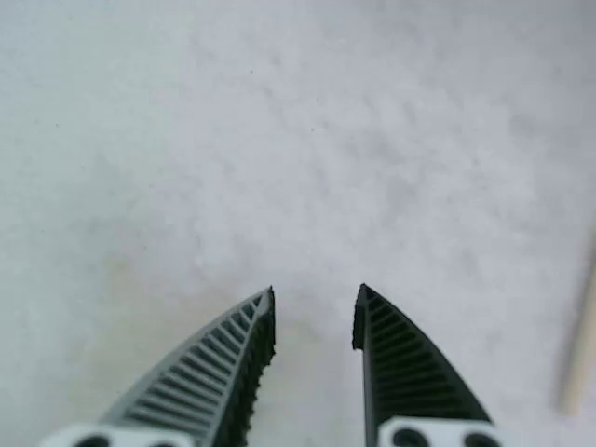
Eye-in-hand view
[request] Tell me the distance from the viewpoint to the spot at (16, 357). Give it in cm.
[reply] About 19.2 centimetres from the camera.
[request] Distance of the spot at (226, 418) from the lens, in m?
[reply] 0.085 metres.
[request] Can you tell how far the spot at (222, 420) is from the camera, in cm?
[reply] 8.3 centimetres or so.
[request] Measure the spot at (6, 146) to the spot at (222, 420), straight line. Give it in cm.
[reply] Roughly 19.5 centimetres in a straight line.
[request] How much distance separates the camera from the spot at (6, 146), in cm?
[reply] I'd estimate 20.7 centimetres.
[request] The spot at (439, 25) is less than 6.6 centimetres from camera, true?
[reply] nope
